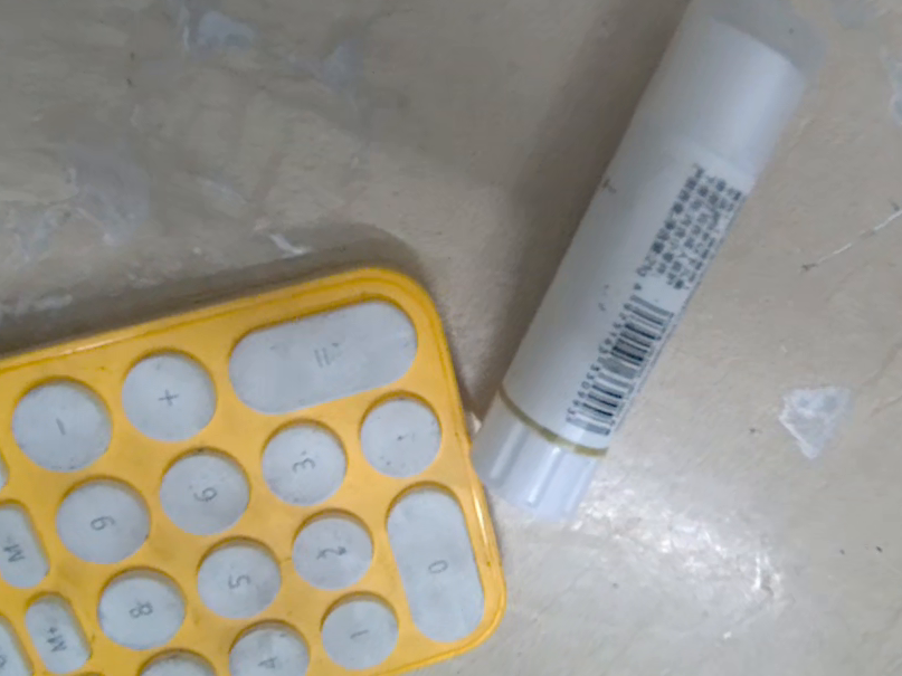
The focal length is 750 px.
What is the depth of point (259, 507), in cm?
15.0
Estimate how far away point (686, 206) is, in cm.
12.9
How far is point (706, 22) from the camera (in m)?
0.126
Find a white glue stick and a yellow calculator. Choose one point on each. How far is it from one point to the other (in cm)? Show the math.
White glue stick: pixel (741, 60), depth ~ 12.4 cm
Yellow calculator: pixel (55, 559), depth ~ 14.5 cm
Offset across the image ~ 15.2 cm
Depth offset = 14.5 - 12.4 = 2.1 cm
Total distance = sqrt(offset across the image**2 + depth offset**2) = sqrt(15.2**2 + 2.1**2) = 15.3 cm
